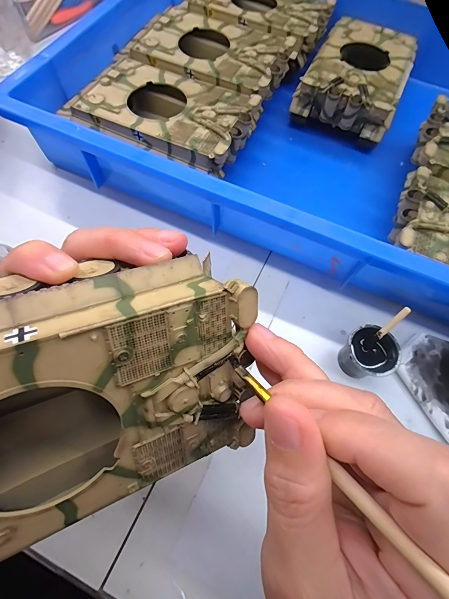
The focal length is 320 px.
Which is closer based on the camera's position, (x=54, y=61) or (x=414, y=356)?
(x=414, y=356)

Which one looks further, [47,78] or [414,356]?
[47,78]

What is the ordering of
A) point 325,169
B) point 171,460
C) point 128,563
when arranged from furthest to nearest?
point 325,169
point 128,563
point 171,460

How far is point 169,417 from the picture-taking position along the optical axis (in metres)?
0.133

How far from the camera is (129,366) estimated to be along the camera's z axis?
0.115 m

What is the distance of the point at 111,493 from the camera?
13.6 cm

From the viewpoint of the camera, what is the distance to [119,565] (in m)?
0.197

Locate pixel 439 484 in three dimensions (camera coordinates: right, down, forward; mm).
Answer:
(50, 43, 73)

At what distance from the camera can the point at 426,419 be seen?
23.9 cm

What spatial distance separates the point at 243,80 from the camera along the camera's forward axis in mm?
317

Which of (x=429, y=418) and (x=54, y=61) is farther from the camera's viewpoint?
(x=54, y=61)

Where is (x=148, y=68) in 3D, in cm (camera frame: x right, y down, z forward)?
(-7.6, -23.2, 31.8)

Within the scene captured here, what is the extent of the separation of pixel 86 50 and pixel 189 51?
0.343 ft

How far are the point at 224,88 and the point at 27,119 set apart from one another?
0.179 m

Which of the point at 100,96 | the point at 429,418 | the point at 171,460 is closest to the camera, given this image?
the point at 171,460

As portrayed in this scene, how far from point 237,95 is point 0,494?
0.342m

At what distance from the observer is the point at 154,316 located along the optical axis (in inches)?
4.41

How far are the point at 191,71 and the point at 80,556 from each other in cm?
41.6

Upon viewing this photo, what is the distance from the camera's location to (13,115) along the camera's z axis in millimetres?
258

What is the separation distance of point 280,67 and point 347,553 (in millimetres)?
393

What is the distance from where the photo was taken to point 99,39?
33.0cm

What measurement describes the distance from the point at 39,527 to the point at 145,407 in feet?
0.206

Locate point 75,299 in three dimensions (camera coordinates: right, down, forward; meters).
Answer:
(-0.052, 0.000, 0.111)
